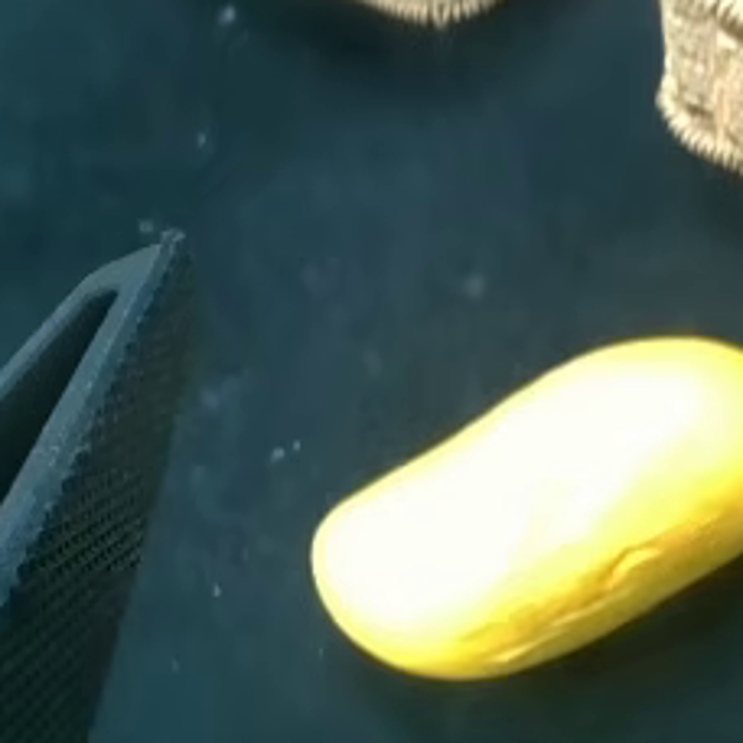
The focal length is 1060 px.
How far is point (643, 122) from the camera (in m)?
0.323
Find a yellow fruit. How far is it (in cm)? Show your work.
Location: (633, 467)
Edge pixels: (503, 404), (634, 618)
Span in the image = √((634 − 503)² + (618 − 404)²) = 251 px
Actual span ≈ 5.7 cm
Depth = focal length × actual span / span in the image = 1060 × 5.7 / 251 = 24.1 cm
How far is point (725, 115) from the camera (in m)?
0.295
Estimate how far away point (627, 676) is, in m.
0.252
